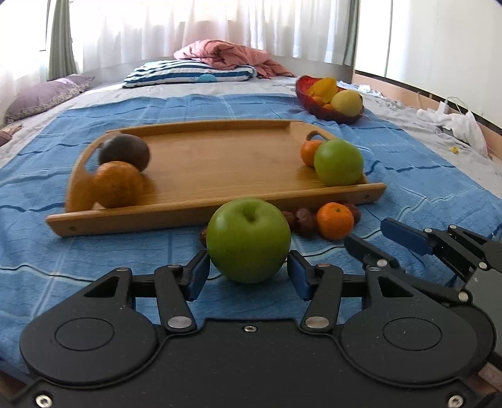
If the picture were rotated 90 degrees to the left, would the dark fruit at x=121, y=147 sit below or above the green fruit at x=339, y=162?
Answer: Below
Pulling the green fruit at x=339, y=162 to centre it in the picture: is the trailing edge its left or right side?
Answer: Right
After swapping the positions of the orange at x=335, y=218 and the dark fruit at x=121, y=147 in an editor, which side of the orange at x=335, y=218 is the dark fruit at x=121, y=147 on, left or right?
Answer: Right
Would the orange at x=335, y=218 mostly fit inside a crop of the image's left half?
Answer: No
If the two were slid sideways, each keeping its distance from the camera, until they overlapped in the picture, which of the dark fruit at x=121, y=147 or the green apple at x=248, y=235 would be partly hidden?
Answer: The dark fruit
